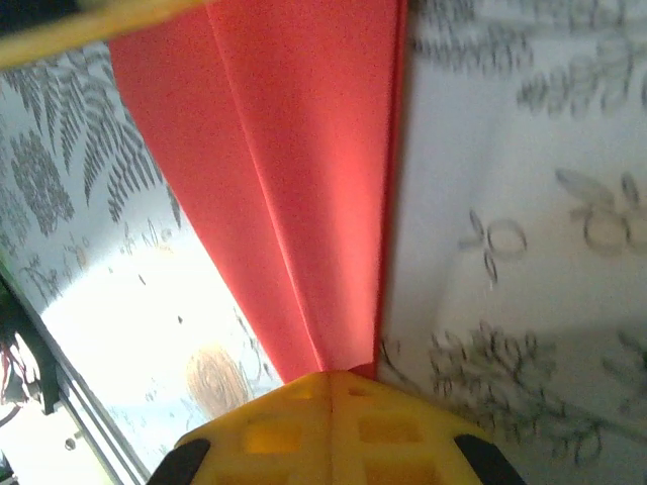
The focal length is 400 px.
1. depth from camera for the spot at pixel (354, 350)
Looks like 8.3 centimeters.
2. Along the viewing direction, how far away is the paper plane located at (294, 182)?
Roughly 7.8 centimeters from the viewpoint.
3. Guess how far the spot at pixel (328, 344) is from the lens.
I'd estimate 8.6 centimeters.
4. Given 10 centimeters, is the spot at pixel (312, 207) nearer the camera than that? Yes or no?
Yes.
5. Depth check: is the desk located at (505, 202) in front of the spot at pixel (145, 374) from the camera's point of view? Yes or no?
Yes.
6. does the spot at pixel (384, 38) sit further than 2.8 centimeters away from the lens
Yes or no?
Yes.
